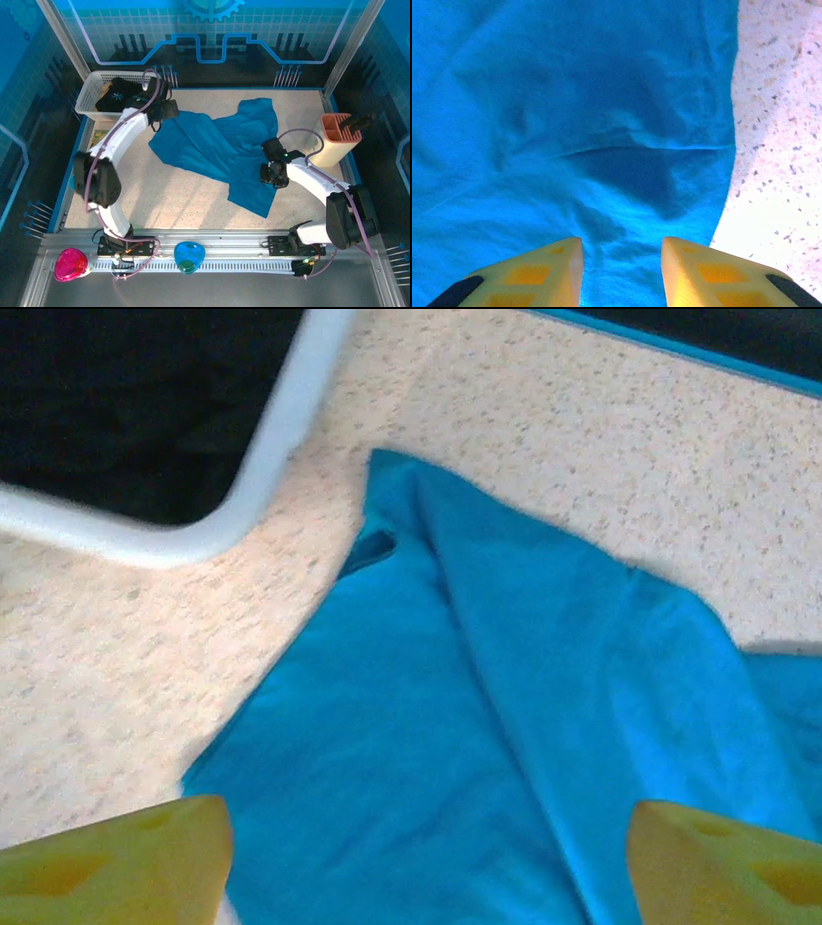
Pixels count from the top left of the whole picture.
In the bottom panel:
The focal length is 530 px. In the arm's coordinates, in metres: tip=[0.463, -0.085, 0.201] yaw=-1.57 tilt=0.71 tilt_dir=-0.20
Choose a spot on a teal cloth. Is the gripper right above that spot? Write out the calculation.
Teal cloth: at (502, 756)
Where the gripper would land: (368, 776)
Offset right in the image ≈ 0.071 m
Offset up in the image ≈ 0.011 m
Image right, in the arm's axes = (cos(yaw), sin(yaw)) = (cos(-1.57), sin(-1.57)) = (0.001, -1.000)
Image up, in the arm's axes = (-sin(yaw), cos(yaw)) = (1.000, 0.001)
Move = offset right · image right + offset up · image up = 0.071 · (0.001, -1.000) + 0.011 · (1.000, 0.001) = (0.011, -0.071) m
Target = tip + move = (0.463, -0.085) + (0.011, -0.071) = (0.474, -0.156) m
Distance to move = √(0.011² + (-0.071)²) = 0.072 m
Lined up (within 0.02 m)? 0.072 ≥ 0.02, so no
